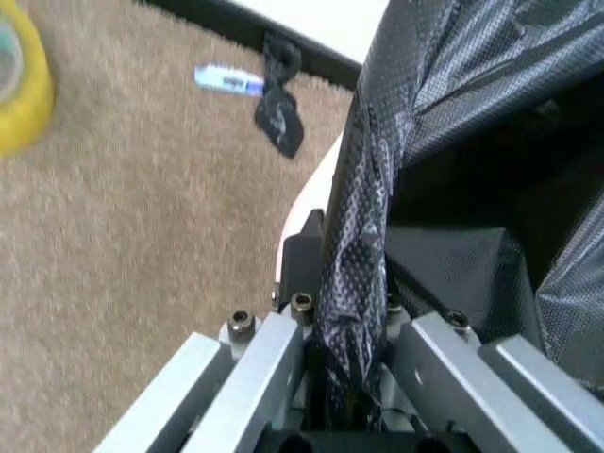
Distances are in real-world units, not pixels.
Say how far the spot at (139, 234) is from the spot at (104, 227).
3.6 cm
Camera-to-spot at (206, 32) range?
44.4 cm
what depth is the spot at (104, 227) at
34.3 cm
What's the z-distance of the spot at (79, 198) from the camera?
33.7 cm
From the camera, how far is the spot at (68, 122)?
34.5 cm
